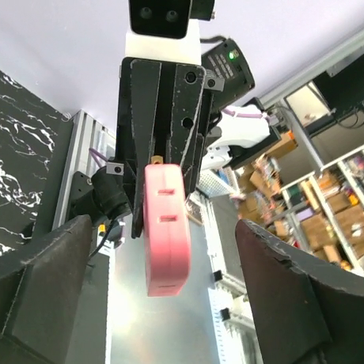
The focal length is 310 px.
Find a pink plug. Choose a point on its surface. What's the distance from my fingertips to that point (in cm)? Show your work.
Where the fingertips would meet: at (164, 226), depth ≈ 14.9 cm
Pink plug: at (167, 231), depth ≈ 12.7 cm
Forward = object depth - fingertip depth = 12.7 - 14.9 = -2.2 cm
Right of the fingertips ≈ 0.2 cm
Down from the fingertips ≈ -0.1 cm
Distance = √(forward² + right² + down²) = √((-2.2)² + 0.2² + (-0.1)²) = 2.2 cm
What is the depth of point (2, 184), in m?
0.501
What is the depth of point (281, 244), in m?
0.108
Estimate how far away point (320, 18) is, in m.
0.678
